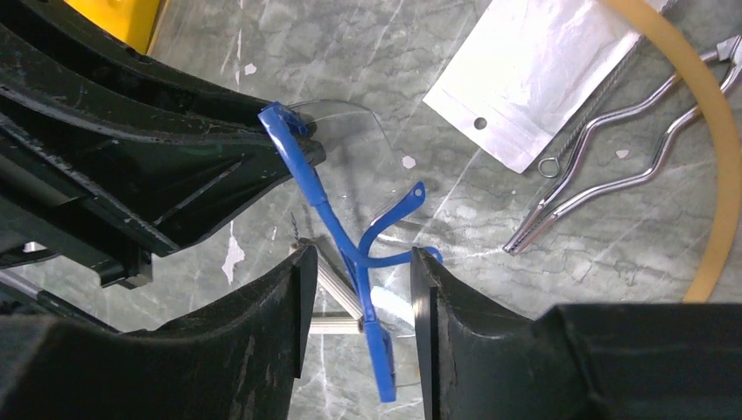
Am I, at my fingertips, closer than 34 centimeters to the amber tubing at (x=707, y=85)? (yes/no)
=> yes
